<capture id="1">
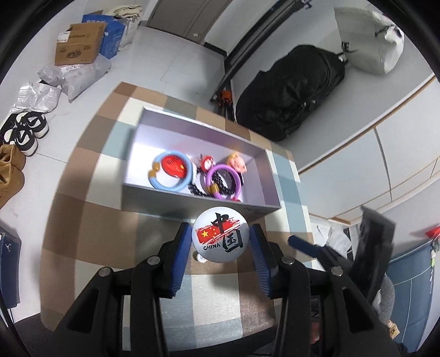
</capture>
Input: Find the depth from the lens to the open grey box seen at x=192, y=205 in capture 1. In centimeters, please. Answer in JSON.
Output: {"answer_cm": 15.9}
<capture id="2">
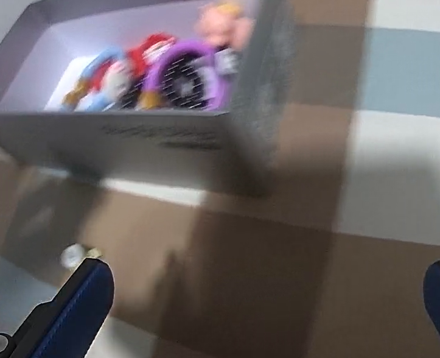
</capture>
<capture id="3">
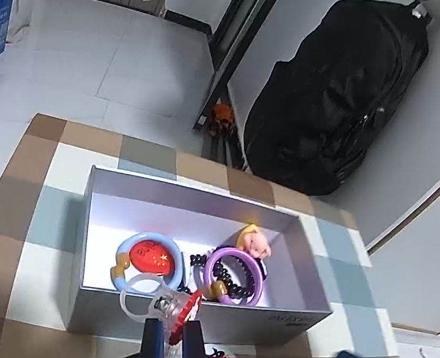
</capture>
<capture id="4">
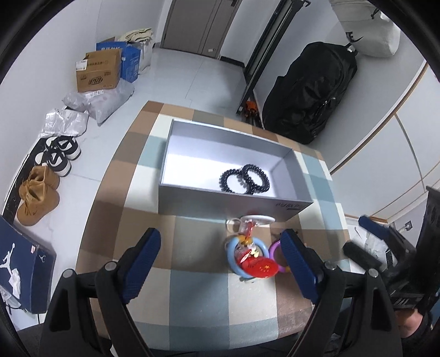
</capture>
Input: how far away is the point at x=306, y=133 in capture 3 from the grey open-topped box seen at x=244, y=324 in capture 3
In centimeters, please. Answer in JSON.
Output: {"answer_cm": 44.3}
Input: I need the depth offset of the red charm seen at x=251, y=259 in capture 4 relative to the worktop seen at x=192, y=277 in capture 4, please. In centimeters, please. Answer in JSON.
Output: {"answer_cm": 2.5}
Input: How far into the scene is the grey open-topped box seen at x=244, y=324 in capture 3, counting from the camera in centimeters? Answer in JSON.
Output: {"answer_cm": 21.0}
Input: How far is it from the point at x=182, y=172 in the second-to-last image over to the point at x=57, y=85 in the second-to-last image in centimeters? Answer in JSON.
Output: {"answer_cm": 98.9}
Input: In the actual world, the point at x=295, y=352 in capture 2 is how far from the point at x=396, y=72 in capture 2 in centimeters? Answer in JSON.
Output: {"answer_cm": 14.2}
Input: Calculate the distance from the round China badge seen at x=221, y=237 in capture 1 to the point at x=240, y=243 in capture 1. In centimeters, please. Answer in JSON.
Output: {"answer_cm": 1.4}
